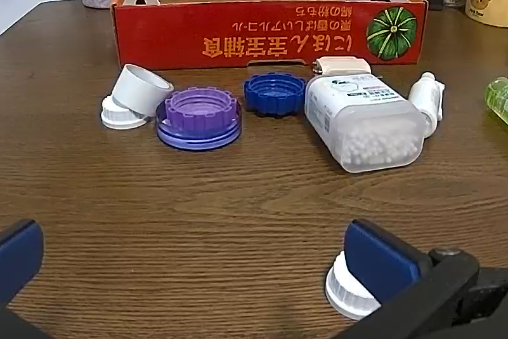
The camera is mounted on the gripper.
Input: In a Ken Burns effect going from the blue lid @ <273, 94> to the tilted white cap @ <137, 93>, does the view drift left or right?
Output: left
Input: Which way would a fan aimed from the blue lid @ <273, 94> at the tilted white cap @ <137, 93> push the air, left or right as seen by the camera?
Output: left
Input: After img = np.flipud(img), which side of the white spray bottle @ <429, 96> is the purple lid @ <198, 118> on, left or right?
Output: left
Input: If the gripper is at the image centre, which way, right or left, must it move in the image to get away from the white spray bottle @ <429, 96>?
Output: left
